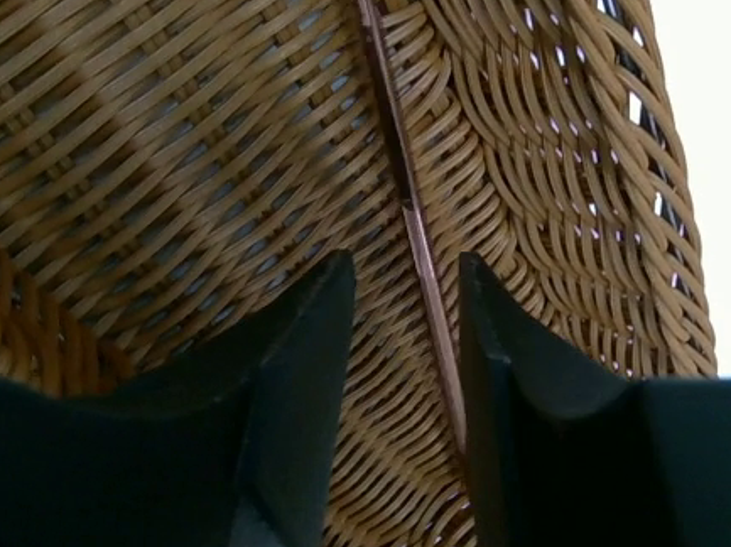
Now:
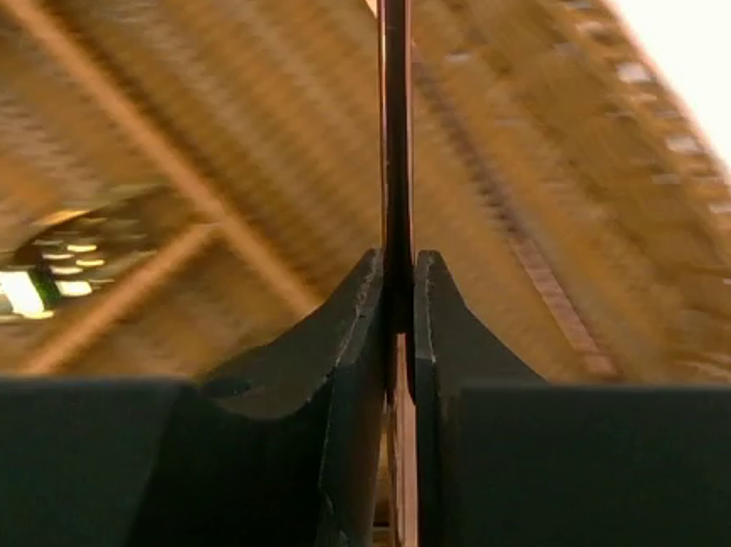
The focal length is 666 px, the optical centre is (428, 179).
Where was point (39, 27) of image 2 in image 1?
out of view
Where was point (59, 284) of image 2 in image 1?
out of view
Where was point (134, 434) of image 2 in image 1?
on the gripper
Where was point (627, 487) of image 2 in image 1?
on the gripper
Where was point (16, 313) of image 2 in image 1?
out of view
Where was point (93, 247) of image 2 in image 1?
out of view
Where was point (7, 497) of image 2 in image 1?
on the gripper
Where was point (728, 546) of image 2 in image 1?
on the gripper
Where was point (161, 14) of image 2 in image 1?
out of view
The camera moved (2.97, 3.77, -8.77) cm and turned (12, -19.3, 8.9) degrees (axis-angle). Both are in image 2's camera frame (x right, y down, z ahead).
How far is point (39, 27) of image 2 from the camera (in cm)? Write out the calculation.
Same point in image 1: out of view, so can't triangulate
Depth: about 16.2 cm
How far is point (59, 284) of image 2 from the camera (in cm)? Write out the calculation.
Same point in image 1: out of view, so can't triangulate
Depth: about 20.4 cm
